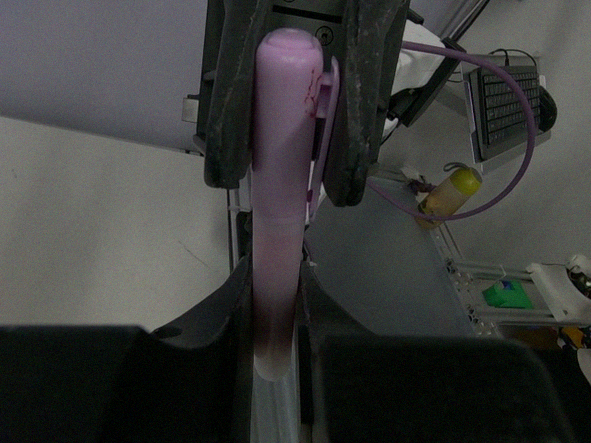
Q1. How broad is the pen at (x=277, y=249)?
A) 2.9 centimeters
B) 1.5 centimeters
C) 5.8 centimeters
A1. B)

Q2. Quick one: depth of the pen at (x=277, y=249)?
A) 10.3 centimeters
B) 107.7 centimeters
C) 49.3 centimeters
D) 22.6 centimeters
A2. A)

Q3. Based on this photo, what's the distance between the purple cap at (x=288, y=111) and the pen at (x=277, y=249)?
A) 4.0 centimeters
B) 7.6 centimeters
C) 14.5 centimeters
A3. A)

